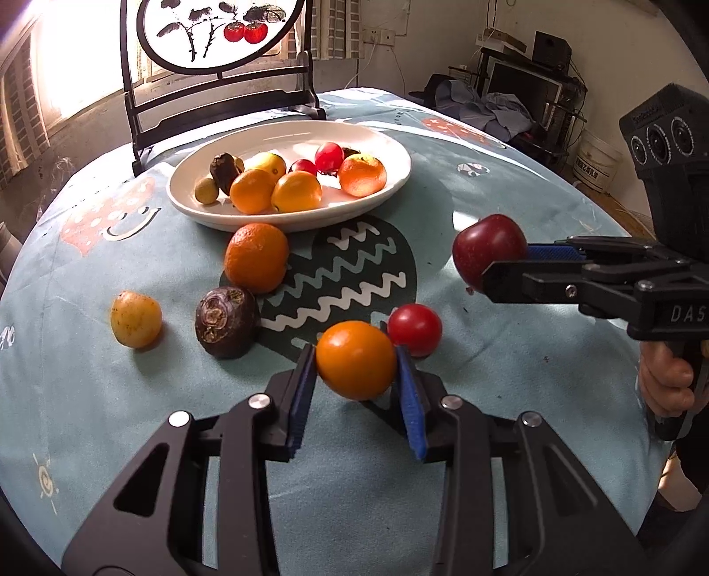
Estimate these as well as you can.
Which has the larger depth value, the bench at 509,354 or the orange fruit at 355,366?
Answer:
The bench.
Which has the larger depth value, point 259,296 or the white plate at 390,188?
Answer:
The white plate at 390,188.
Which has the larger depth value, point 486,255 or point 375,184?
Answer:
Point 375,184.
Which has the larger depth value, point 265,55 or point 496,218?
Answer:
Point 265,55.
